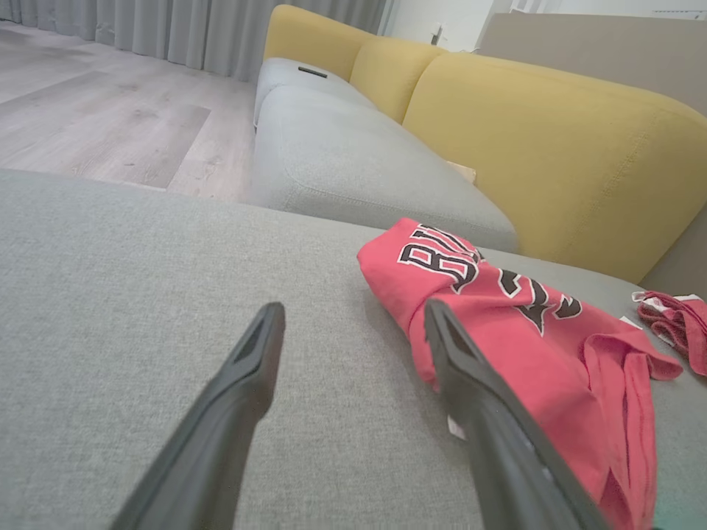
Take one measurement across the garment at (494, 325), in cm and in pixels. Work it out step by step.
True span ≈ 25.3 cm
Edge pixels: (378, 236), (655, 449)
Span in the image = sqrt((655 - 378)^2 + (449 - 236)^2) = 349 px
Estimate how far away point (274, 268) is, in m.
0.310
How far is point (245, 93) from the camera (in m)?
2.800
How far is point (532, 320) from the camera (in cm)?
25.5
